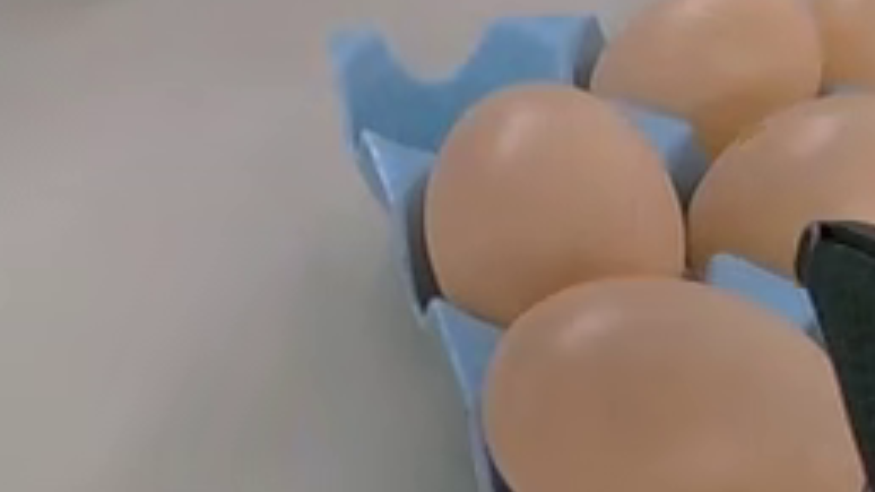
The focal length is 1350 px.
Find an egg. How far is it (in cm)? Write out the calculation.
Position in the image: (551, 195)
Edge pixels: (426, 230), (660, 160)
Apparent span = √((660 - 426)² + (230 - 160)²) = 244 px
Real span ≈ 4.0 cm
Distance = focal length · real span / apparent span = 1350 · 4.0 / 244 = 22.1 cm
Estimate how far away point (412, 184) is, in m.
0.232
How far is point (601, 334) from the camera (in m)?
0.179
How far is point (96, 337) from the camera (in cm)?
24.2
